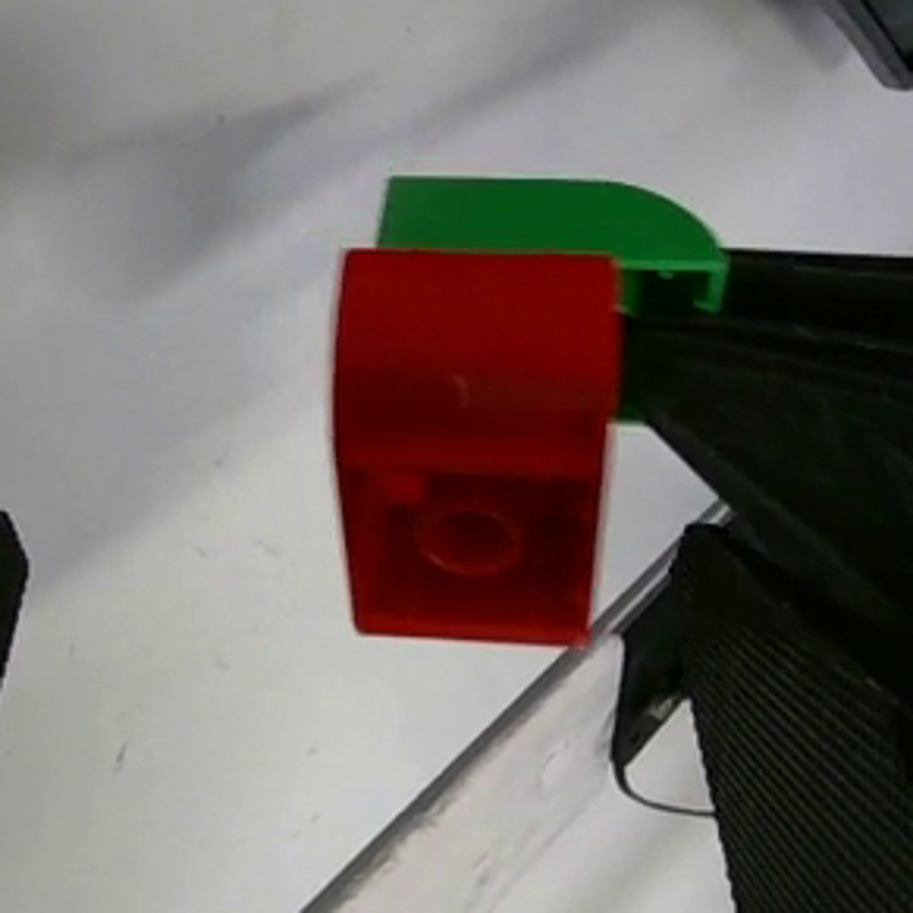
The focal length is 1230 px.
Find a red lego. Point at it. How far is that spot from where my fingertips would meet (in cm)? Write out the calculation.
Where the fingertips would meet: at (339, 540), depth ~ 14.9 cm
Red lego: at (478, 362), depth ~ 13.6 cm
Forward = object depth - fingertip depth = 13.6 - 14.9 = -1.3 cm
Right of the fingertips ~ 1.6 cm
Down from the fingertips ~ -2.1 cm
Straight-line distance = sqrt(forward**2 + right**2 + down**2) = sqrt((-1.3)**2 + 1.6**2 + (-2.1)**2) = 2.9 cm
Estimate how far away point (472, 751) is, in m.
0.406
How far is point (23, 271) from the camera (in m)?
0.195
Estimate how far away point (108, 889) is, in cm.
27.4
